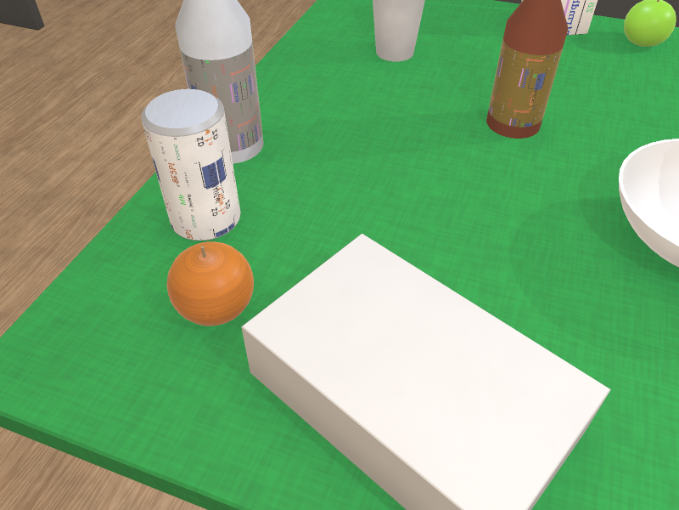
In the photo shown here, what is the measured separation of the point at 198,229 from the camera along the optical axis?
53.3 cm

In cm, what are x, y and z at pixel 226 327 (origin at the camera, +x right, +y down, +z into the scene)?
(-9.1, 5.8, 48.0)

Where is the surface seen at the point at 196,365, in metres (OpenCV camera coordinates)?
(-0.109, 0.084, 0.455)

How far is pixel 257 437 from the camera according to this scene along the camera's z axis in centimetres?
41.4

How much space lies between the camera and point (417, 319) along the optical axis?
1.350 feet

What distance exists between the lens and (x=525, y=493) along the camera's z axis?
32.8cm

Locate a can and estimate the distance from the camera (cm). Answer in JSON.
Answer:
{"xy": [193, 162], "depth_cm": 48.1}

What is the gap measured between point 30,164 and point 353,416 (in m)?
1.721

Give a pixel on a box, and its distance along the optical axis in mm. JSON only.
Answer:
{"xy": [420, 383], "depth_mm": 376}

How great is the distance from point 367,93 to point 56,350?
45.4 centimetres

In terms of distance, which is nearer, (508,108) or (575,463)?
(575,463)

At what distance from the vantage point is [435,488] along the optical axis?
33.1cm

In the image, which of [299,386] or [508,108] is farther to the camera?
[508,108]

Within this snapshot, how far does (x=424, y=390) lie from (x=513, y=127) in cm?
38.3

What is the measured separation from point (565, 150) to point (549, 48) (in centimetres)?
11.4

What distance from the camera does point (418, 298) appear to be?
0.424 metres

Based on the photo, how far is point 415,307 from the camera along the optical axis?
16.49 inches

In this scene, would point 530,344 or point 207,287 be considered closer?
point 530,344

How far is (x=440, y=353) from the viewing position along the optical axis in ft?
1.286
